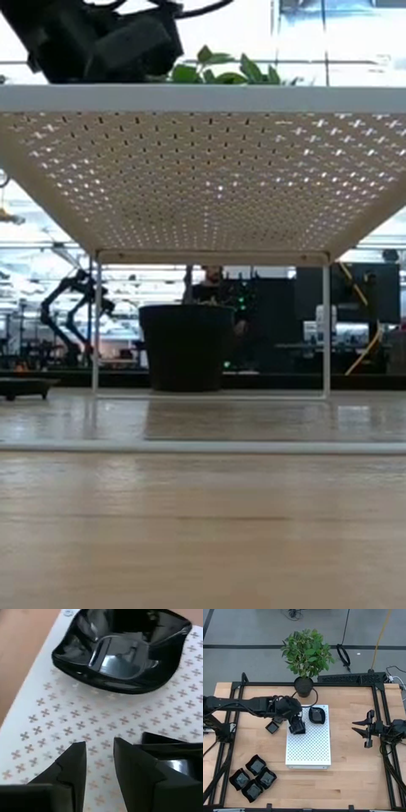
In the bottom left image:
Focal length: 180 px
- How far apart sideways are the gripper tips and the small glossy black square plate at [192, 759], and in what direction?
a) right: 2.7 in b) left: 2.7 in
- a
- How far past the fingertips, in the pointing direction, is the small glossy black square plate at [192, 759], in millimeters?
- 13 mm
